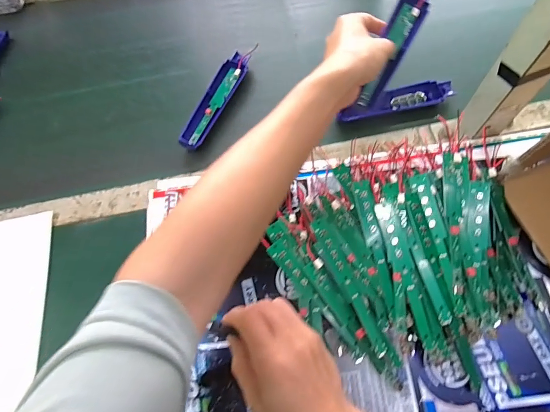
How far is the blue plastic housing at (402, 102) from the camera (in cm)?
48.7
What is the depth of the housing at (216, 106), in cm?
49.5
